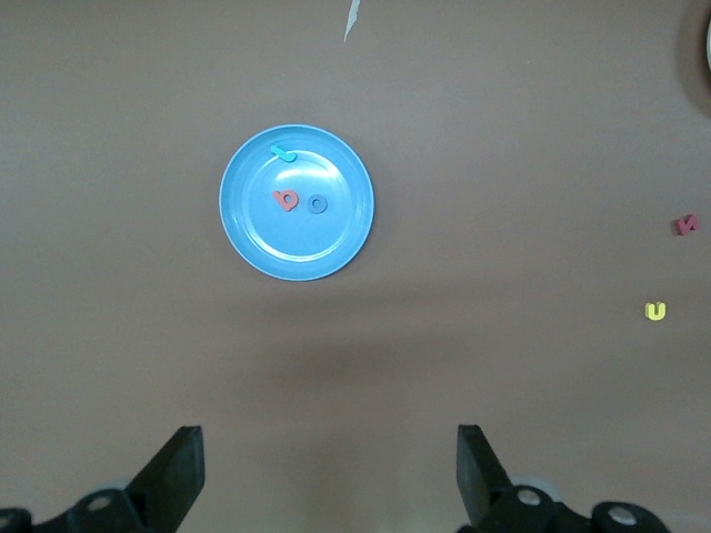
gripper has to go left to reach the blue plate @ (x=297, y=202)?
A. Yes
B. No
A
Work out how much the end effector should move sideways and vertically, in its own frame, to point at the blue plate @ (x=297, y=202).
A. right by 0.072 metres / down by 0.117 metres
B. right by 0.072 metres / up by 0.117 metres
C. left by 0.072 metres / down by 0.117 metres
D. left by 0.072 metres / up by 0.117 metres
D
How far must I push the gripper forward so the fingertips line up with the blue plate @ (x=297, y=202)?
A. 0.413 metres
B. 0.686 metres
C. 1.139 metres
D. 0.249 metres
A
